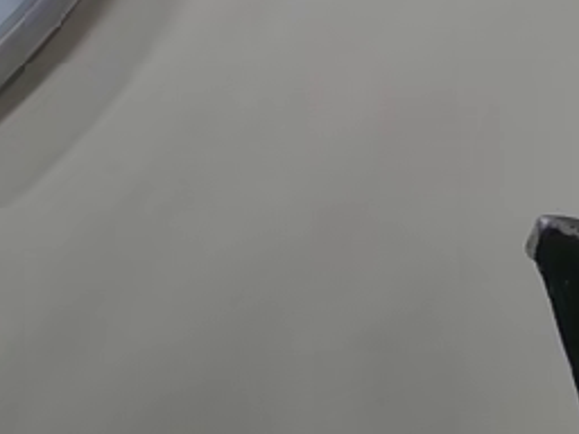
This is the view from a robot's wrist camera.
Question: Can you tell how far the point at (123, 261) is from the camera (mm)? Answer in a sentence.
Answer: The point at (123, 261) appears at a camera distance of 168 mm.

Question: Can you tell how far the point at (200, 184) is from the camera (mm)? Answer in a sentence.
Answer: The point at (200, 184) appears at a camera distance of 175 mm.

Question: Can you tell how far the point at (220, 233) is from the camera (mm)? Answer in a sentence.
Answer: The point at (220, 233) appears at a camera distance of 171 mm.

